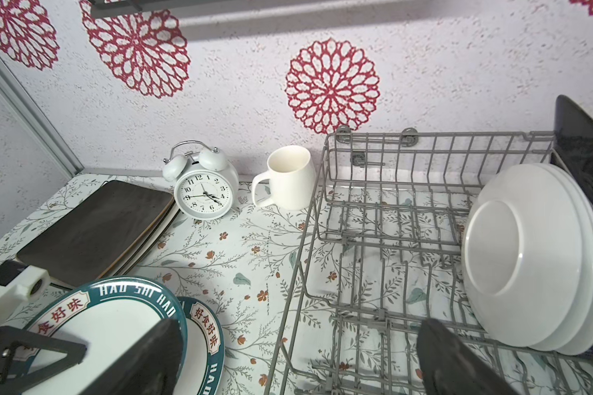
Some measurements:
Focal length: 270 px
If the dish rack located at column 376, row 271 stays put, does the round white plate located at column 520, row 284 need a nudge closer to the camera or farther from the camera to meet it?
farther
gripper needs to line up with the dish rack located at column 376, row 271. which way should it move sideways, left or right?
right
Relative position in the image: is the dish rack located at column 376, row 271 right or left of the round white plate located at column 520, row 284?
left
